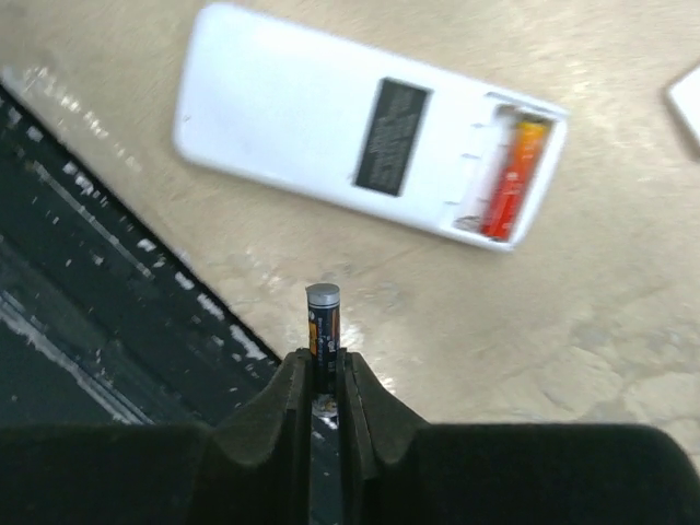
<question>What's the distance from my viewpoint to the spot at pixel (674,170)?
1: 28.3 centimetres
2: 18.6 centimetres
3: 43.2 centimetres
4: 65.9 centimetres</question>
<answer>2</answer>
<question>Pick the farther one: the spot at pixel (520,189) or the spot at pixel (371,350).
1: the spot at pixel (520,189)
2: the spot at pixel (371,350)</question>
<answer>2</answer>
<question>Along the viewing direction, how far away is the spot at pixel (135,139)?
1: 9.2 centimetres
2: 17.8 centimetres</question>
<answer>2</answer>
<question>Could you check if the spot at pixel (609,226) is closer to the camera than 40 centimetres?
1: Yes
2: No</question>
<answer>1</answer>
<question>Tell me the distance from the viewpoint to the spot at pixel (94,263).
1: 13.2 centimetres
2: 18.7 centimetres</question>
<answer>2</answer>
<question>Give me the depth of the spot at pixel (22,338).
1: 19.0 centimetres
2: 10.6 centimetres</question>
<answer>1</answer>
